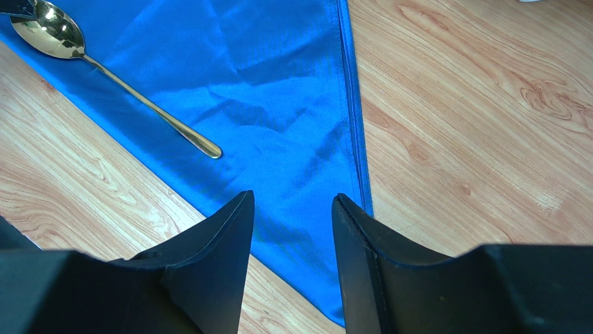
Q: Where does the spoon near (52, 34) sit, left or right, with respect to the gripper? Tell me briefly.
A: Aligning the TCP with the spoon near (52, 34) requires a shift to the left.
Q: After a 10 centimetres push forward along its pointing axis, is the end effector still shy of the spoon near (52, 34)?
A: yes
